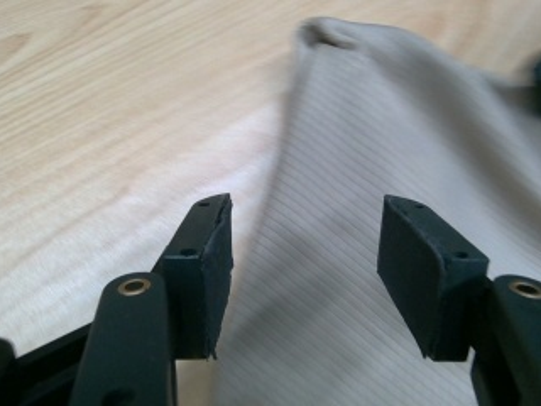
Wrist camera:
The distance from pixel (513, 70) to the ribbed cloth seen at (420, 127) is 8 centimetres.
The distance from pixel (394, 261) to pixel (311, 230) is 4 centimetres.
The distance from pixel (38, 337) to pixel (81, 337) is 7 centimetres.
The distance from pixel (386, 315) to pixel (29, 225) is 14 centimetres.
